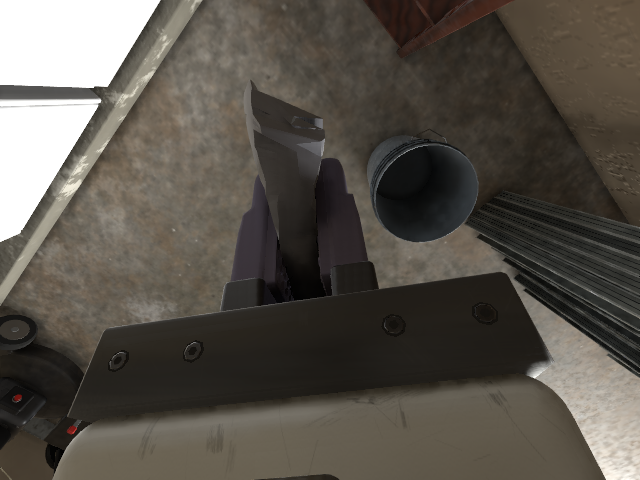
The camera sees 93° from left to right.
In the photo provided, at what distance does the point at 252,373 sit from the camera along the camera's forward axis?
61 millimetres

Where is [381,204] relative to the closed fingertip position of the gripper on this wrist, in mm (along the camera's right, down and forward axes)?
(233, -114, 1002)

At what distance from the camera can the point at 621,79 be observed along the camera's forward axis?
2.523 feet

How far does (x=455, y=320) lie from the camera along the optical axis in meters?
0.060

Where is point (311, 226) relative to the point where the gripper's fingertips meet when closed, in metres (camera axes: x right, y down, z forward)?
(0.003, 0.013, -0.039)

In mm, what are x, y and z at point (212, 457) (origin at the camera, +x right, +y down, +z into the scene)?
(-18, 37, 52)

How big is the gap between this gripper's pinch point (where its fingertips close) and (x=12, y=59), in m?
0.876

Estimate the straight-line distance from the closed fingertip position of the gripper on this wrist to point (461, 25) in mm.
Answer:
629

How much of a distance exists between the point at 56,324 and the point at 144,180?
1005 millimetres

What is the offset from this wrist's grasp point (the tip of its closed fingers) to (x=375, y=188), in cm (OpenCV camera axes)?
(16.5, -13.1, 74.7)

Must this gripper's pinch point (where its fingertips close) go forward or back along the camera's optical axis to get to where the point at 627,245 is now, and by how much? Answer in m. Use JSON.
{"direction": "forward", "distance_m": 0.601}

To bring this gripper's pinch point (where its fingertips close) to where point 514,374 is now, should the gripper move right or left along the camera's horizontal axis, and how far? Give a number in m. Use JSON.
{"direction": "right", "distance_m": 0.040}

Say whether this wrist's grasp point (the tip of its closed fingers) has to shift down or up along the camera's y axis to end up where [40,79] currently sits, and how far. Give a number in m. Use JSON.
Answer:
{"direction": "up", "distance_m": 0.377}

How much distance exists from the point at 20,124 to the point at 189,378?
3.592 ft

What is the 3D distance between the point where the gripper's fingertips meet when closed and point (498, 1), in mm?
508

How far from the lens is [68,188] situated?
119.6cm

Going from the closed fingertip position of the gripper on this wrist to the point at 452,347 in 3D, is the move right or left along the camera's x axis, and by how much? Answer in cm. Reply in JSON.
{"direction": "right", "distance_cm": 3.0}

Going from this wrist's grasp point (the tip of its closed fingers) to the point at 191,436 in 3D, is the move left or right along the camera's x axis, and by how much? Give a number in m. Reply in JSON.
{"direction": "left", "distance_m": 0.018}

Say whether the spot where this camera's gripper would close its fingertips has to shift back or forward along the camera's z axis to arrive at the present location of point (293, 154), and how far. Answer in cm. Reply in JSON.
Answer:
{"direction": "back", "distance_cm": 5.0}

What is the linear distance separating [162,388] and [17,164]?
1223mm
